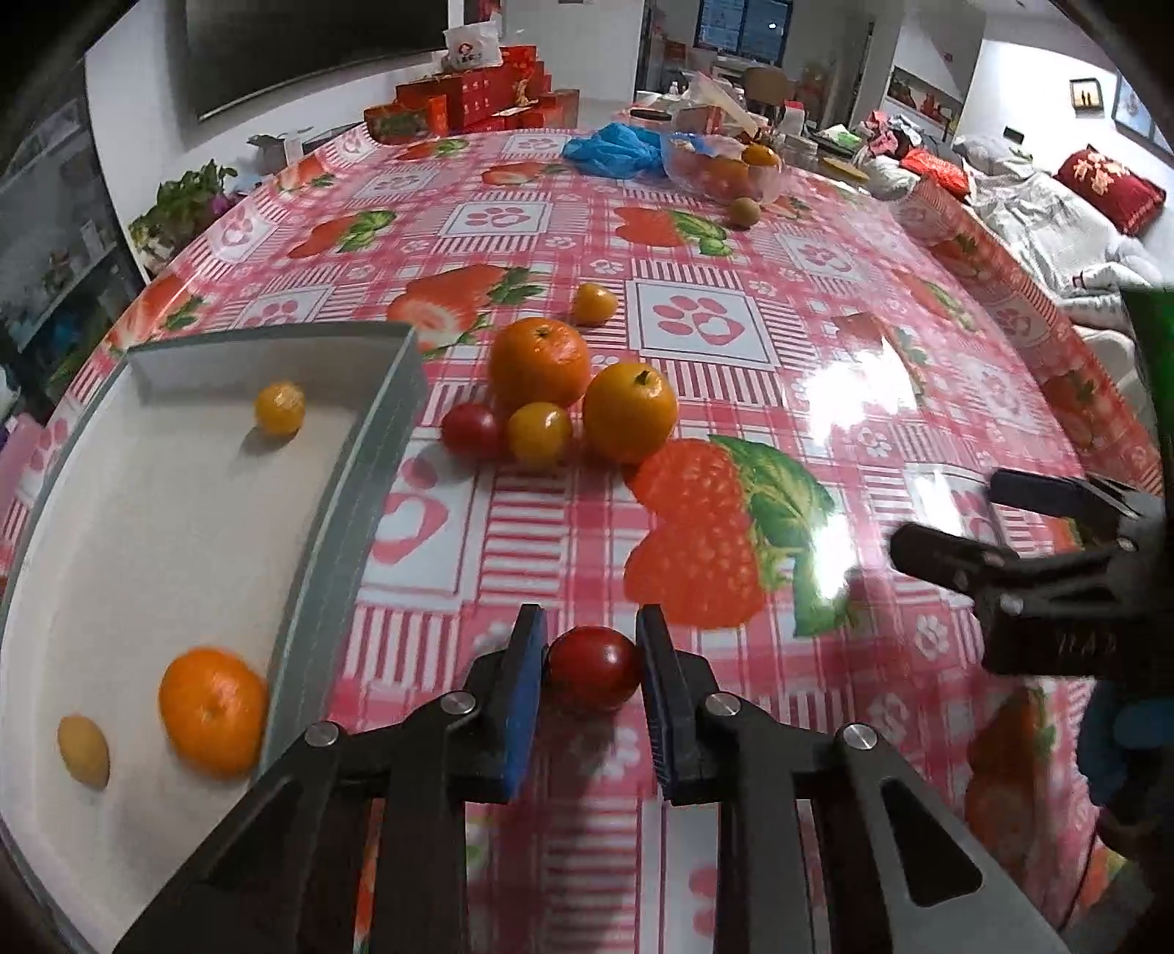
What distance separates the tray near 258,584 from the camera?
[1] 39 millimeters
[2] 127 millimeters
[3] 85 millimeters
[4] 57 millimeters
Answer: 2
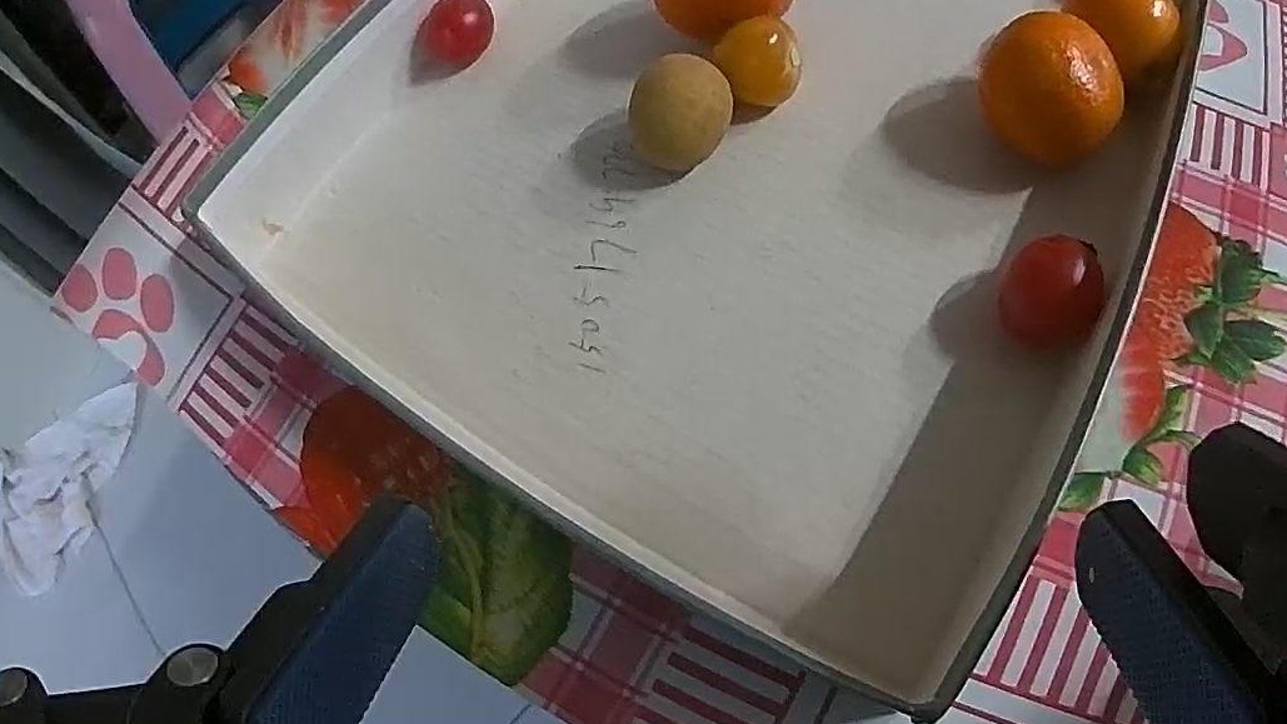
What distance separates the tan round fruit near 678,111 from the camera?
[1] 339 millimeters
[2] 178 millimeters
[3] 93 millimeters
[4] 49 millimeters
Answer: 2
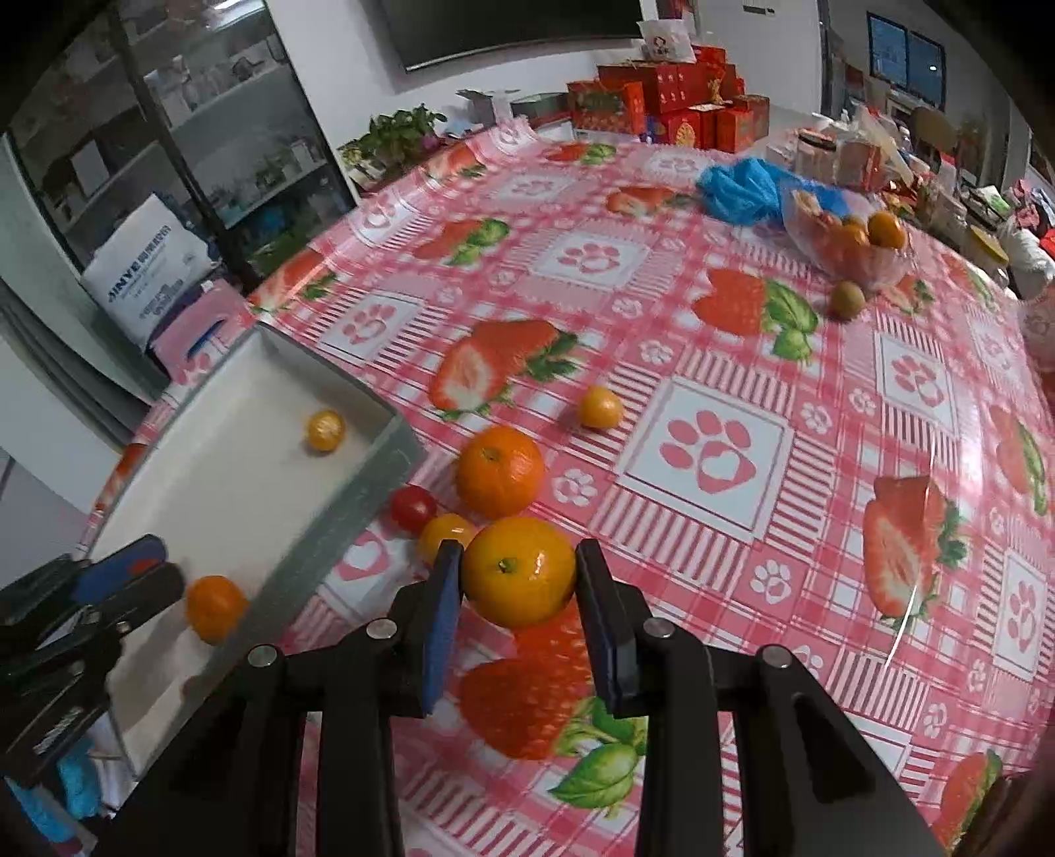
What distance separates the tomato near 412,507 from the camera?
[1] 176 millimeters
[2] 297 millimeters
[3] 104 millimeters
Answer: 1
